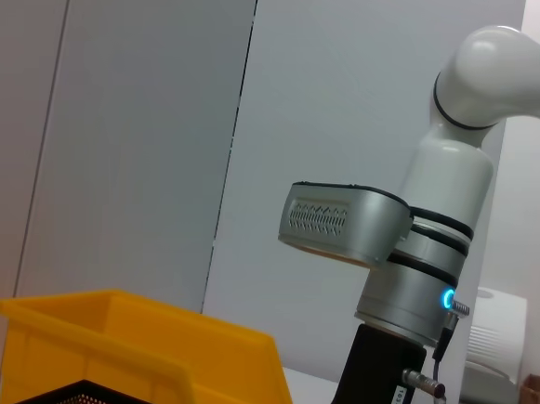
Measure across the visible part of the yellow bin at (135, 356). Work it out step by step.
True size: about 22.1 cm
Edge pixels: (5, 347), (278, 355)
Size in pixels = sqrt((278 - 5)^2 + (355 - 347)^2) = 273 px
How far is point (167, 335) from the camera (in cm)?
53.2
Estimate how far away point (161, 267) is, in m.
0.770
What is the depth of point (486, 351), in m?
2.402
